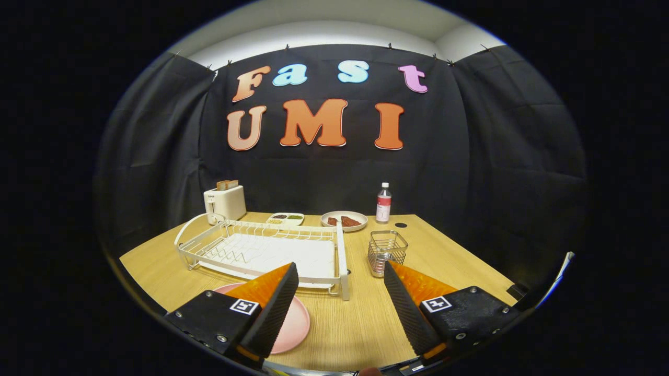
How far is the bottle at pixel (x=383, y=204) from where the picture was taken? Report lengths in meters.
0.703 m or so.
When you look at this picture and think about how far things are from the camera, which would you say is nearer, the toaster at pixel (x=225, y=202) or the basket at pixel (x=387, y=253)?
Going with the basket.
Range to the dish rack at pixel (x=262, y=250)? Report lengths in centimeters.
Roughly 43.1 cm.
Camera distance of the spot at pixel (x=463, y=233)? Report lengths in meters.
I'd say 0.844 m.
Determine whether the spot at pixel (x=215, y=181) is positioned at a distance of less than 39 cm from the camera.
No
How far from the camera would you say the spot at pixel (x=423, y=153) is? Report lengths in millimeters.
About 848 mm from the camera.
